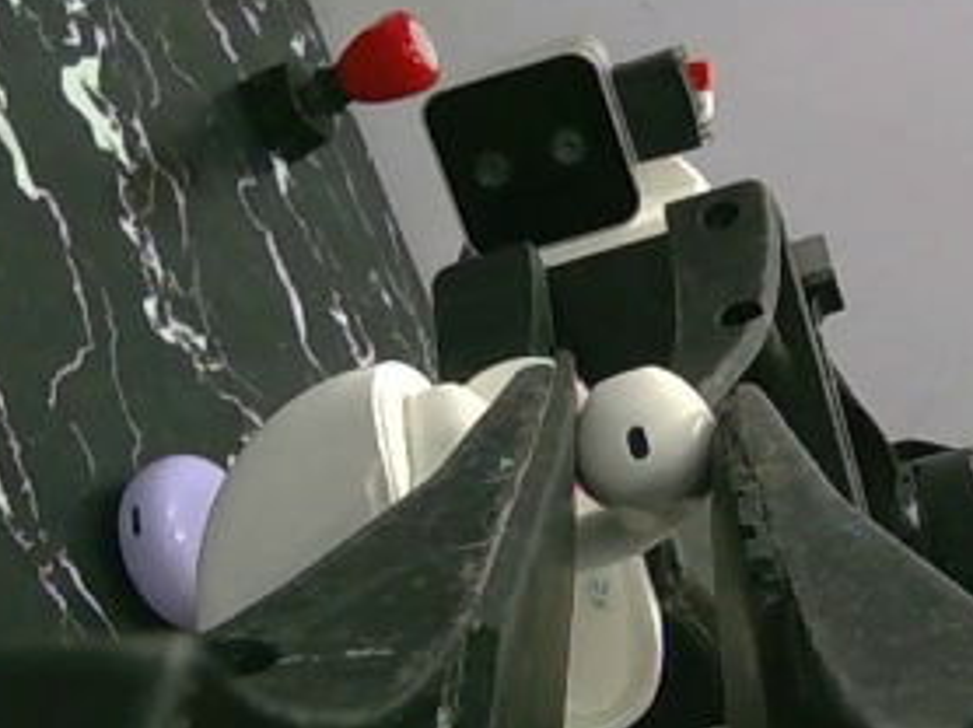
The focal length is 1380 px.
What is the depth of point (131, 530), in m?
0.364
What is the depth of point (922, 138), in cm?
67.8
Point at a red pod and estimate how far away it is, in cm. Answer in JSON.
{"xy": [390, 64], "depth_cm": 56.4}
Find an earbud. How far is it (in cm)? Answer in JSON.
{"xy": [166, 502], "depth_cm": 37.1}
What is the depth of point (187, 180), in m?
0.495
